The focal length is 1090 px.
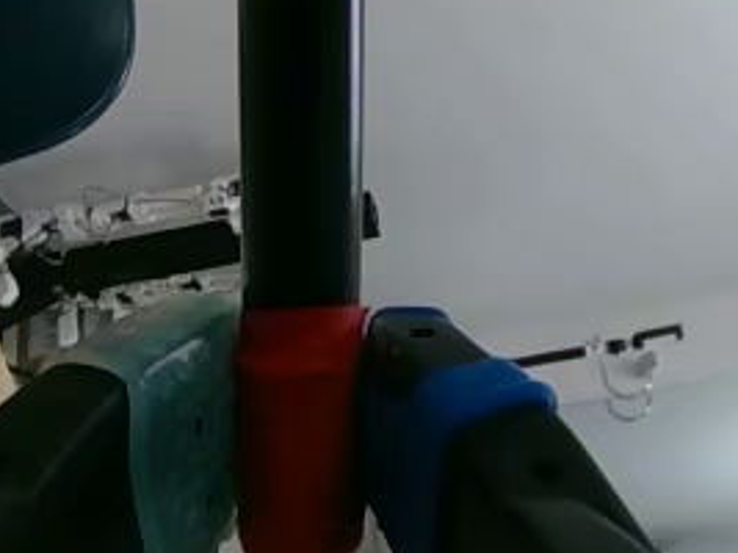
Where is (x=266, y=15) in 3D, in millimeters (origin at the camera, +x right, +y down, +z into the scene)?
(-10, -26, 110)

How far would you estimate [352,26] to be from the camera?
0.11 m

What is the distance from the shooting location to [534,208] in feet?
6.54

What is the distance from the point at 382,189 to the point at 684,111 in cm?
52.6

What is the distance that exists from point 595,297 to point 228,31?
3.423 feet

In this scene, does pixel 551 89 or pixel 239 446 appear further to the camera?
pixel 551 89

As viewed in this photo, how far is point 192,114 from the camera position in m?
1.75

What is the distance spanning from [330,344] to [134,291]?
1988 millimetres

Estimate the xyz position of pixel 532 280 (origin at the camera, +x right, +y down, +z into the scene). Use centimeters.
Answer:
(33.2, 0.9, 220.4)

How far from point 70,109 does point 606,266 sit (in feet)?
5.52

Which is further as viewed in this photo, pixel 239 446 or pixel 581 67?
pixel 581 67

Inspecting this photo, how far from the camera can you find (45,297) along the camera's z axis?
6.742 feet

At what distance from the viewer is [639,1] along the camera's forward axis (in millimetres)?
1551

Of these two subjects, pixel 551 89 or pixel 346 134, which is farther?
pixel 551 89

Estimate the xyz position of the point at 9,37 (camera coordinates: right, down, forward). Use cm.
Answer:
(-20.0, -13.3, 61.2)

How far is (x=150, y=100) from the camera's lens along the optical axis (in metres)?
1.72

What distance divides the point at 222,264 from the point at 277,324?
73.00 inches

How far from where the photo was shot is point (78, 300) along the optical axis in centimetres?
206.6

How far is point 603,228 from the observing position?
205.9cm

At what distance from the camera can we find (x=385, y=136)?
1793 millimetres

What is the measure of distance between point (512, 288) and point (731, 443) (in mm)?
605
